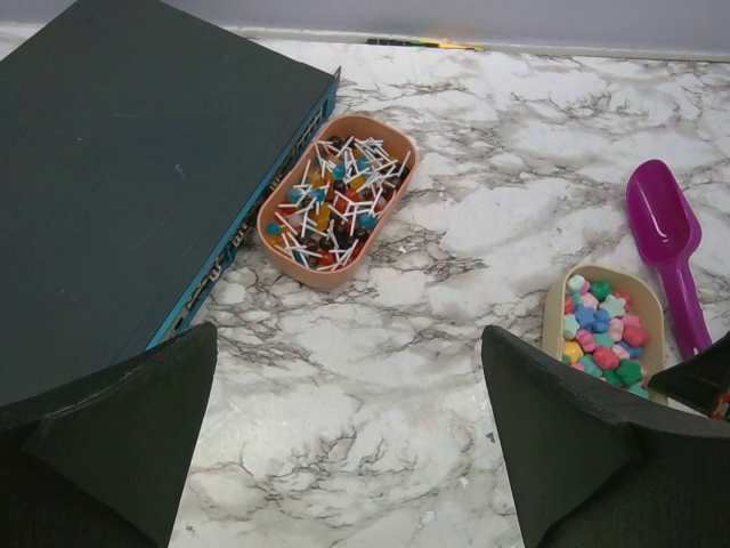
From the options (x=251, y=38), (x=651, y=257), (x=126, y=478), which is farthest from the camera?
(x=251, y=38)

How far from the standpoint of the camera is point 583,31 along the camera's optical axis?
636 mm

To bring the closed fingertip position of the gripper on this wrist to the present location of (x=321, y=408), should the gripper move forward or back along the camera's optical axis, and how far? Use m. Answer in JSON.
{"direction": "forward", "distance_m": 0.236}

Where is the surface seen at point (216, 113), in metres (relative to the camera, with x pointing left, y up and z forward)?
(0.153, 0.166, 0.445)

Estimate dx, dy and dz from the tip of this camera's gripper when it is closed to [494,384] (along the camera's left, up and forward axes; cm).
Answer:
(-4.5, -1.3, -1.4)

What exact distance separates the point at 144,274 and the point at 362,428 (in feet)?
0.73

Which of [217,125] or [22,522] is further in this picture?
[217,125]

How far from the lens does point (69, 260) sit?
0.36m

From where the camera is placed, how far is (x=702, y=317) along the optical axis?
17.55 inches

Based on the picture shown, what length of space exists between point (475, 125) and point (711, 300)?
33.4cm

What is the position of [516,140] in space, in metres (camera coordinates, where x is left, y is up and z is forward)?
(-0.182, 0.171, 0.549)

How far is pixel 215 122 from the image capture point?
1.444 feet

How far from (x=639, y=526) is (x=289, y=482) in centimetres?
33.3

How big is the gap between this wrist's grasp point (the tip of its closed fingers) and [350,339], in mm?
268

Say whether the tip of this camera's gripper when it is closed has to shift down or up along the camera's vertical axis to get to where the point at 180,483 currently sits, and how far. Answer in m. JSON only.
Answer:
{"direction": "down", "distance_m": 0.037}

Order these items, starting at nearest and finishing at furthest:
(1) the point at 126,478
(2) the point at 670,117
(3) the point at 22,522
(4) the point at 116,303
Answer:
(3) the point at 22,522, (1) the point at 126,478, (4) the point at 116,303, (2) the point at 670,117

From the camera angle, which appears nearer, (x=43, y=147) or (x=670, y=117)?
(x=43, y=147)

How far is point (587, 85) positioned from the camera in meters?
0.61

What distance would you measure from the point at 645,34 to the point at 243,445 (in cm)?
77.0

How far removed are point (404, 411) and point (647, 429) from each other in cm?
34.3

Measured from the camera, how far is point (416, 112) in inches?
21.43

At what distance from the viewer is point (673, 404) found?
401 millimetres

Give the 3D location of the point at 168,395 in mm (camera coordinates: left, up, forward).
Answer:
(51, -29, 113)

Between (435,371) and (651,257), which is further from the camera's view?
(651,257)

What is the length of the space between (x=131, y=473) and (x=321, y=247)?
1.100ft

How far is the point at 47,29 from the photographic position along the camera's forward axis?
46.1 centimetres

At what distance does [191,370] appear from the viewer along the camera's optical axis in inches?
5.00
